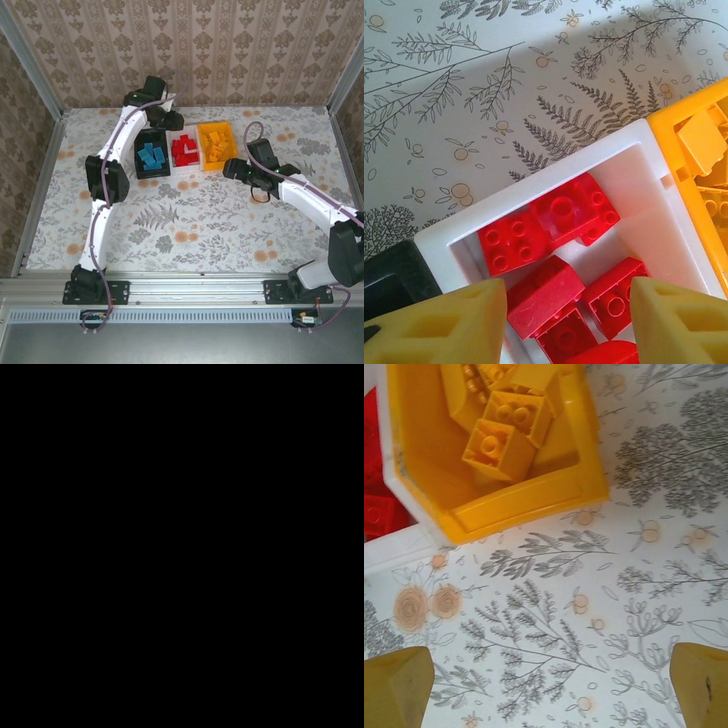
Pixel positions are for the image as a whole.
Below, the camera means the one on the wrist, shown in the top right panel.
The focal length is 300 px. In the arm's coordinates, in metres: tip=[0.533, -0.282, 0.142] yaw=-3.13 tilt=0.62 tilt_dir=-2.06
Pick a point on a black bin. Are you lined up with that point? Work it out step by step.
Black bin: at (378, 276)
Going straight down, the gripper lands at: (520, 252)
Offset right in the picture ≈ -0.063 m
Offset up in the picture ≈ 0.001 m
Picture right, in the arm's axes = (cos(yaw), sin(yaw)) = (cos(-3.13), sin(-3.13)) = (-1.000, -0.012)
Picture up, in the arm's axes = (-sin(yaw), cos(yaw)) = (0.012, -1.000)
Move = offset right · picture right + offset up · picture up = -0.063 · (-1.000, -0.012) + 0.001 · (0.012, -1.000) = (0.063, 0.000) m
Target = tip + move = (0.533, -0.282) + (0.063, 0.000) = (0.596, -0.282) m
Distance to move = √(0.063² + 0.000²) = 0.063 m
Lined up (within 0.02 m)? 0.063 ≥ 0.02, so no
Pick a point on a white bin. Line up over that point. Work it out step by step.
White bin: at (567, 171)
Going straight down, the gripper lands at: (520, 252)
Offset right in the picture ≈ 0.013 m
Offset up in the picture ≈ 0.043 m
Picture right, in the arm's axes = (cos(yaw), sin(yaw)) = (cos(-3.13), sin(-3.13)) = (-1.000, -0.012)
Picture up, in the arm's axes = (-sin(yaw), cos(yaw)) = (0.012, -1.000)
Move = offset right · picture right + offset up · picture up = 0.013 · (-1.000, -0.012) + 0.043 · (0.012, -1.000) = (-0.012, -0.043) m
Target = tip + move = (0.533, -0.282) + (-0.012, -0.043) = (0.521, -0.325) m
Distance to move = √((-0.012)² + (-0.043)²) = 0.045 m
Lined up already (within 0.02 m)? 0.045 ≥ 0.02, so no
